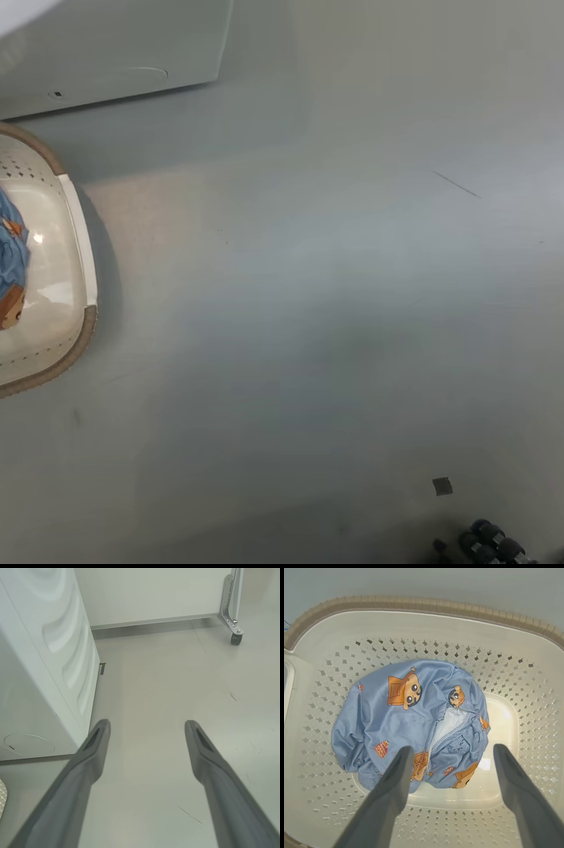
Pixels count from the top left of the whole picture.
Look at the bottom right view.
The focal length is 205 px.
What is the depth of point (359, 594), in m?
0.195
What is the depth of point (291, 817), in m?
0.174
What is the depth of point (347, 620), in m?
0.191
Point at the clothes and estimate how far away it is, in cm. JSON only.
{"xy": [404, 718], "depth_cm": 25.8}
